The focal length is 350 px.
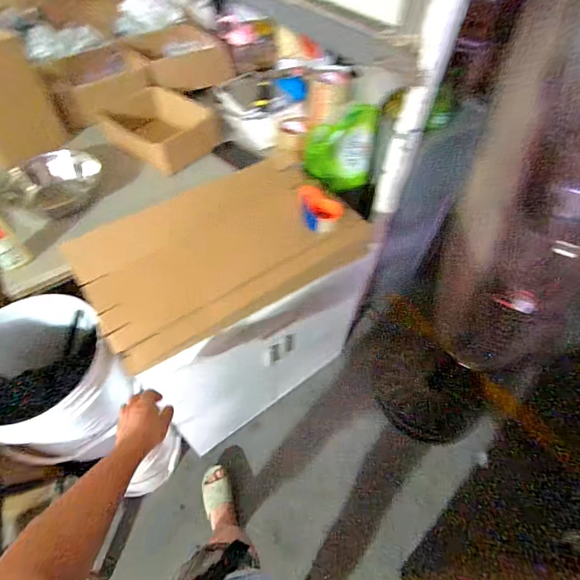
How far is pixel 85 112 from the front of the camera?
1073 mm

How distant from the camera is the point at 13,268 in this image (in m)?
0.777

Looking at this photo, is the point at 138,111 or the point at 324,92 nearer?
the point at 324,92

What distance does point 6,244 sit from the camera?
0.754 metres

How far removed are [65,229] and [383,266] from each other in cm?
107.7

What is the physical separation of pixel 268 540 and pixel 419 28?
5.136 feet

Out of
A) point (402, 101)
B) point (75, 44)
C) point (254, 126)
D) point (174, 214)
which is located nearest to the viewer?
point (402, 101)

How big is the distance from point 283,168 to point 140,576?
4.545 feet

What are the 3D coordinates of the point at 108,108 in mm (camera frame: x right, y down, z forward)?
(-580, -583, 1092)

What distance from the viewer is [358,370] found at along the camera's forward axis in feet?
4.664

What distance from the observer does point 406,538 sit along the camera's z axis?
1.169m

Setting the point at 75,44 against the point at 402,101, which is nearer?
the point at 402,101

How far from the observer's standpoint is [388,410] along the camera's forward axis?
1.354 m

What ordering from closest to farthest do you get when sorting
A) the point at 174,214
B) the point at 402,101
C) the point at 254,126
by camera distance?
the point at 402,101 < the point at 174,214 < the point at 254,126

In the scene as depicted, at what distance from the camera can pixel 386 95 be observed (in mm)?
895

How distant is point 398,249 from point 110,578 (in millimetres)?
1473

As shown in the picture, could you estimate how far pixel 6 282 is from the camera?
2.537 feet

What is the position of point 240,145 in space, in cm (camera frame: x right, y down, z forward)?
(-15.7, -45.3, 108.7)

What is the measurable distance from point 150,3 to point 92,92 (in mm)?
638

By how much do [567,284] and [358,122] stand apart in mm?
741

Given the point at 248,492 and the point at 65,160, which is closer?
the point at 65,160

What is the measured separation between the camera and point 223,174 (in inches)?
42.10

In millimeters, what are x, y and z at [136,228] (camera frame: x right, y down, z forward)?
(-416, -168, 931)
